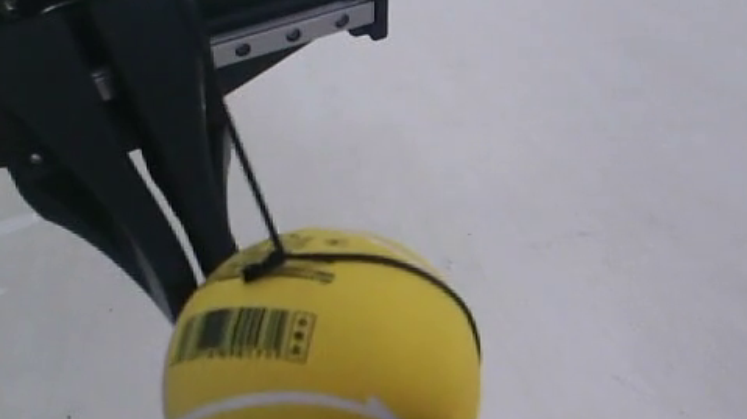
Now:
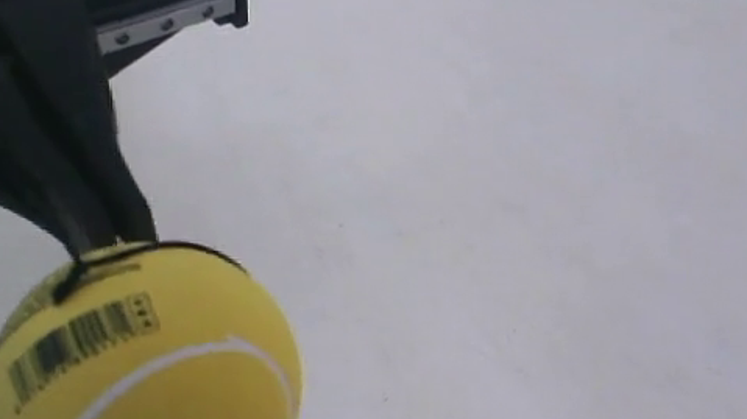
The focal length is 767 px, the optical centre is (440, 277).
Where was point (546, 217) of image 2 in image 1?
[691, 234]
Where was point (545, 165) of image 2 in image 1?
[686, 175]
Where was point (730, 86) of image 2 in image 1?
out of view
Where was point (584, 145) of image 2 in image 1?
[730, 154]
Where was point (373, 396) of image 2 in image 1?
out of view
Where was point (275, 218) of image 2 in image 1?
[392, 223]
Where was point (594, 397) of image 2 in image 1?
out of view
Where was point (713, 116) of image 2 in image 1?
out of view
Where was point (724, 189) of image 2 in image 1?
out of view
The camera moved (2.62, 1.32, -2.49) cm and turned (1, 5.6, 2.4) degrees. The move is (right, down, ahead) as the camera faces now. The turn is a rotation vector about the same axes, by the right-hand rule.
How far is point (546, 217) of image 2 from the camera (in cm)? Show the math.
Same point in image 1: (691, 234)
Lens distortion: small
Without the rotation = (691, 234) rotated by (-1, -5.6, -2.4) degrees = (608, 240)
Disparity in x = 608 - 546 = 62 px
Pixels from centre = 608 - 440 = 168 px
Depth = (focal length * move right - pixels from centre * move ahead) / disparity = (767 * 2.62 - 168 * (-2.49)) / 62 = (2009.54 - (-418.32)) / 62 = 2427.86 / 62 = 39.2 cm
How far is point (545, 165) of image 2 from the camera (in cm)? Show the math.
Same point in image 1: (686, 175)
Lens distortion: small
Without the rotation = (686, 175) rotated by (-1, -5.6, -2.4) degrees = (601, 183)
Disparity in x = 601 - 545 = 56 px
Pixels from centre = 601 - 440 = 161 px
Depth = (focal length * move right - pixels from centre * move ahead) / disparity = (767 * 2.62 - 161 * (-2.49)) / 56 = (2009.54 - (-400.89)) / 56 = 2410.43 / 56 = 43.0 cm
